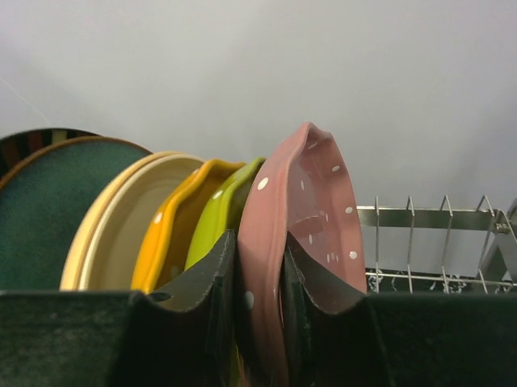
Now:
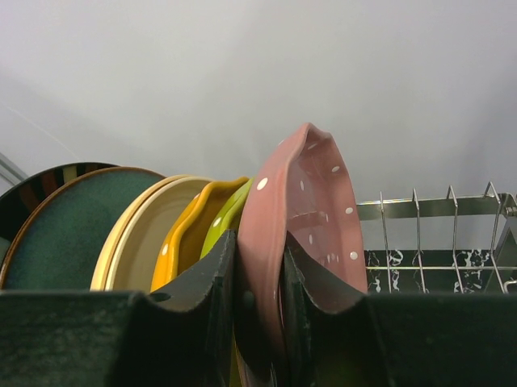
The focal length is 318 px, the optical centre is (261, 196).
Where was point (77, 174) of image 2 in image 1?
[67, 136]
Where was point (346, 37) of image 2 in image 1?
[355, 45]
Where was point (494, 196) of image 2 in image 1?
[488, 210]
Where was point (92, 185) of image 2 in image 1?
[82, 151]
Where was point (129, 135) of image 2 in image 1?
[121, 120]
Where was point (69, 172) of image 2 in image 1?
[58, 132]
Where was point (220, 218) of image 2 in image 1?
[220, 192]
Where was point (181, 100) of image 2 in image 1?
[181, 89]
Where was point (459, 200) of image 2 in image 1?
[454, 212]
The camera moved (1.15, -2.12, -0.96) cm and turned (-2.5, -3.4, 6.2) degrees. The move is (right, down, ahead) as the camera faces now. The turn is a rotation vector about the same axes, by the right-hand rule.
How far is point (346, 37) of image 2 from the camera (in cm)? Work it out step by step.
In image 1: (355, 45)
Lens distortion: small
Without the rotation = (355, 45) rotated by (2.5, 3.4, -6.2) degrees = (360, 14)
Parallax in y = 14 - 37 = -23 px
Pixels from centre = 14 - 196 = -182 px
Depth = (focal length * move down - pixels from centre * move ahead) / parallax = (318 * (-2.12) - (-182) * (-0.96)) / (-23) = (-674.16 - 174.72) / (-23) = -848.88 / (-23) = 36.9 cm
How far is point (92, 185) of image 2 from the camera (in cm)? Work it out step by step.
In image 1: (82, 151)
Lens distortion: small
Without the rotation = (82, 151) rotated by (2.5, 3.4, -6.2) degrees = (101, 157)
Parallax in y = 157 - 185 = -28 px
Pixels from centre = 157 - 196 = -39 px
Depth = (focal length * move down - pixels from centre * move ahead) / parallax = (318 * (-2.12) - (-39) * (-0.96)) / (-28) = (-674.16 - 37.44) / (-28) = -711.6 / (-28) = 25.4 cm
